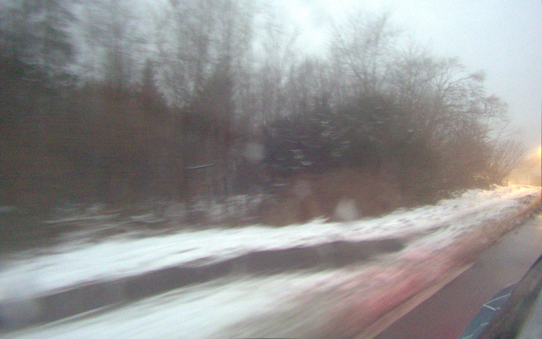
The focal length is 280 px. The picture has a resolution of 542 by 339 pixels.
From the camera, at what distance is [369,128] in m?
10.9

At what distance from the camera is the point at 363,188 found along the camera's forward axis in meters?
9.11

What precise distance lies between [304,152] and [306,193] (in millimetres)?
3454

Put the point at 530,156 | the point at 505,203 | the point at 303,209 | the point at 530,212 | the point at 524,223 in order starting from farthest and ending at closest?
1. the point at 530,156
2. the point at 505,203
3. the point at 530,212
4. the point at 524,223
5. the point at 303,209

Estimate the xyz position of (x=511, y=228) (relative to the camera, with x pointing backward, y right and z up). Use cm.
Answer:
(-723, 631, -155)

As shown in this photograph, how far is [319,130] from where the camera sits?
428 inches

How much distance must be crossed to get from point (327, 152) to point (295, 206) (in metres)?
3.92

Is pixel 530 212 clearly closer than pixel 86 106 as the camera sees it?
No

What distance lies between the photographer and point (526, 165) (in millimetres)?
29181

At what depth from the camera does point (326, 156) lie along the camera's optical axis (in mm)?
10532

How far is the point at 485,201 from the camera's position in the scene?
12.2 m

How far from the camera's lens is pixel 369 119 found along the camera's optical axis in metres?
12.3

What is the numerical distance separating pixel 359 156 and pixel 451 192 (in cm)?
1068

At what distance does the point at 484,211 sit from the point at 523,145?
27439mm

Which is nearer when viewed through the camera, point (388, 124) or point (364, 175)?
point (364, 175)

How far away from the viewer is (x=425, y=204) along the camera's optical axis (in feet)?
36.3

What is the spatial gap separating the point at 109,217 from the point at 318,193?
5.30m

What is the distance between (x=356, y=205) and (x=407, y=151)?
13.2 ft

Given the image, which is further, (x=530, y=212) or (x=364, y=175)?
(x=530, y=212)

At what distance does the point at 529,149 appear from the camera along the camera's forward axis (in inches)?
1151

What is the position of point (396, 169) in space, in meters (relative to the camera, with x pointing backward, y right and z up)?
(-10.98, 5.04, -0.13)

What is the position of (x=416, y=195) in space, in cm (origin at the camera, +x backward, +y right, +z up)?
(-1203, 639, -122)

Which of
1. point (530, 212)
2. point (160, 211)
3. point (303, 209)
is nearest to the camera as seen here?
point (160, 211)
